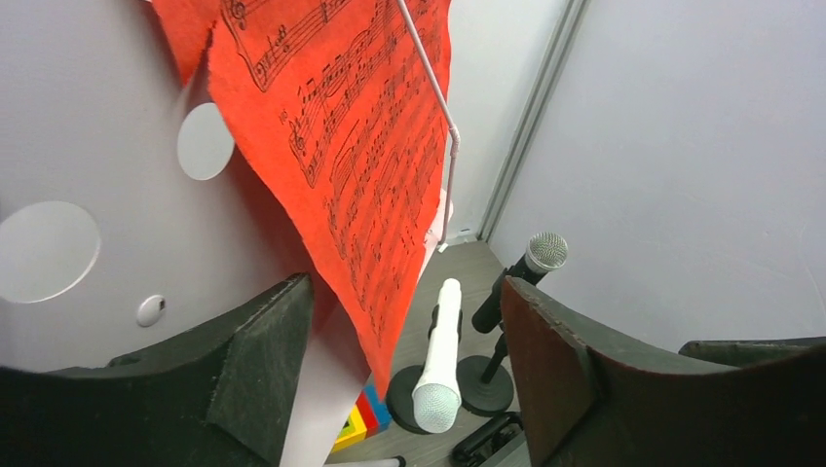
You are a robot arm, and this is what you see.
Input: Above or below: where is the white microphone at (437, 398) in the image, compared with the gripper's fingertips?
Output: below
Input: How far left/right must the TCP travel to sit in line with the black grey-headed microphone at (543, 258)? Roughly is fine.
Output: right by 166 mm
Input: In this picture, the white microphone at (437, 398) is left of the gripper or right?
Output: right
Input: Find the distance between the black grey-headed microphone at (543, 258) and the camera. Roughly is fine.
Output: 524 mm
